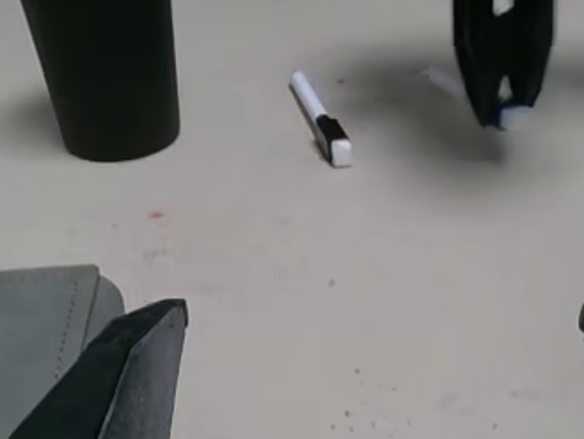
**Question:** Which is closest to the camera between the spot at pixel <432, 226> and the spot at pixel <307, 86>? Tell me briefly.
**Answer:** The nearer one is the spot at pixel <432, 226>.

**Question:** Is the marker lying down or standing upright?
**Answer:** The marker is lying down on its side.

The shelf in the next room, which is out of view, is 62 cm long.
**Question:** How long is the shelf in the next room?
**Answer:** The shelf in the next room is 62 cm long.

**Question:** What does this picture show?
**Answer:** A robot gripper's view of a pale surface with a white and black marker, a dark cylindrical object, a grey stitched item and another dark gripper-like tool.

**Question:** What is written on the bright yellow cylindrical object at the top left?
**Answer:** The cylindrical object at the top left is black, not bright yellow, and no writing can be seen on it.

**Question:** Which is nearest the camera out of the spot at pixel <9, 345> and the spot at pixel <334, 118>? Tell me briefly.
**Answer:** The spot at pixel <9, 345> is nearer the lens.

